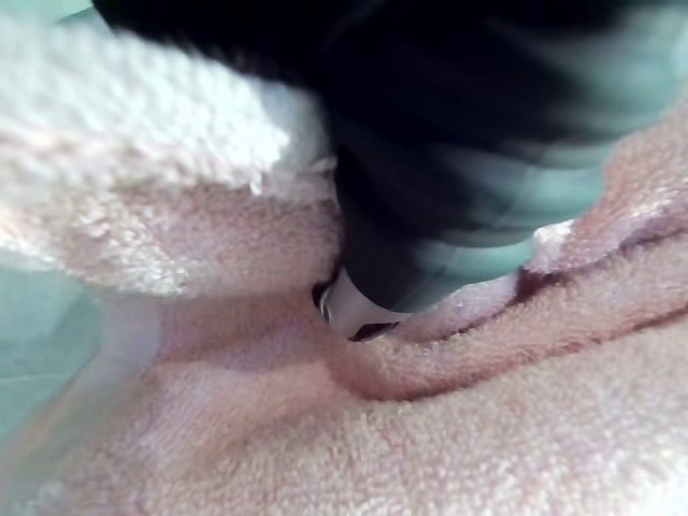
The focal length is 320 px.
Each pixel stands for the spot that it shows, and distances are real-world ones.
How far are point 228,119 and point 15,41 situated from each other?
0.05 m

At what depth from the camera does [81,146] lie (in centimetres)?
9.2

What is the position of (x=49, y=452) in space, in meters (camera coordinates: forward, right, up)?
(0.143, -0.136, -0.082)

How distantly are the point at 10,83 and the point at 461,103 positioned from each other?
0.11m

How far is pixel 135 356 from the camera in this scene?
143 millimetres

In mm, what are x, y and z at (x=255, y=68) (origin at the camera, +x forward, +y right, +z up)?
(67, -20, 42)

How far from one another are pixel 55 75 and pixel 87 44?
2.4cm

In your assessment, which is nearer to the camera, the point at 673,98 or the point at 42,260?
the point at 673,98

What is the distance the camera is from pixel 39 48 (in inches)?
2.56

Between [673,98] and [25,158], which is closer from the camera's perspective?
[673,98]

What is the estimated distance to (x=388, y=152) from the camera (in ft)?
0.23

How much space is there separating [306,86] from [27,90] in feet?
0.24

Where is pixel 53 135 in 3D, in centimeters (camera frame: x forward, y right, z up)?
(8.8, -8.2, 3.7)

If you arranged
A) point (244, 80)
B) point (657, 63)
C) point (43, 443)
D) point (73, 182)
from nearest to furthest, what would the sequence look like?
point (657, 63) → point (244, 80) → point (73, 182) → point (43, 443)

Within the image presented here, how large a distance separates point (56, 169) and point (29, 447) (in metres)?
0.12

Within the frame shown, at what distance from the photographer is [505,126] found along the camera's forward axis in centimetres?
5.9

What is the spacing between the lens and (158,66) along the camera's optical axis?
0.215ft

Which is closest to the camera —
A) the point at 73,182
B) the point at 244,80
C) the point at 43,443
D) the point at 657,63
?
the point at 657,63

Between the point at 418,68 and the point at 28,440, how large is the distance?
19.1 cm

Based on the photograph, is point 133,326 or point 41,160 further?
point 133,326

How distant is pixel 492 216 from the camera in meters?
0.09

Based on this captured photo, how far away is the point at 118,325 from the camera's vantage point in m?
0.14

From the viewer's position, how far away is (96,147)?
0.09m
